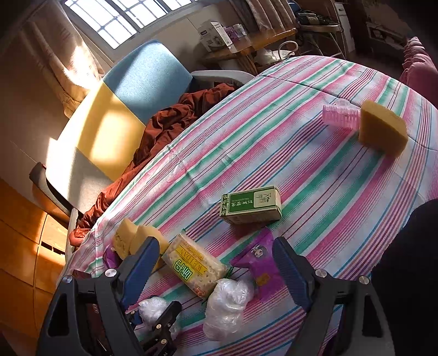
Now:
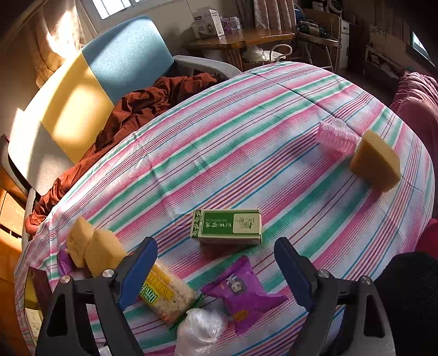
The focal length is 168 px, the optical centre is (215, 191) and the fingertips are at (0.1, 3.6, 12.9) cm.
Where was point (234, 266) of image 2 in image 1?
[258, 238]
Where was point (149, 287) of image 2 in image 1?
[185, 266]
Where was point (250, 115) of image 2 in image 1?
[265, 113]
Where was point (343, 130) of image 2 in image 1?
[346, 107]
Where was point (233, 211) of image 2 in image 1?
[253, 190]
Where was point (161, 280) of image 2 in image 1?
[196, 258]
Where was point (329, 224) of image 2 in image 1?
[344, 194]
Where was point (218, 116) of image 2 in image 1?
[238, 119]
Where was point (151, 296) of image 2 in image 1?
[187, 274]
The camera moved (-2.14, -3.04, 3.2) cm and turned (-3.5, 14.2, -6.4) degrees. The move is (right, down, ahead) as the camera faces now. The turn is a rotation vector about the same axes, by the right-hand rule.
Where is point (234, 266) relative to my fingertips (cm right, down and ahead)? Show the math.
In image 1: (258, 238)
Lens distortion: too large to triangulate
Estimated depth ≈ 15.3 cm
Right of the camera ≈ 1.9 cm
Down from the camera ≈ 7.4 cm
From the fingertips = (right, down, depth) − fingertips = (1.9, 7.4, 15.3) − (0.1, 3.6, 12.9) = (1.8, 3.8, 2.4) cm
Between the fingers? no
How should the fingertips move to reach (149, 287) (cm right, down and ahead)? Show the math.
In image 1: (185, 266)
Lens distortion: too large to triangulate
Estimated depth ≈ 15.3 cm
Right of the camera ≈ -7.3 cm
Down from the camera ≈ 10.7 cm
From the fingertips = (right, down, depth) − fingertips = (-7.3, 10.7, 15.3) − (0.1, 3.6, 12.9) = (-7.4, 7.1, 2.4) cm
Between the fingers? no
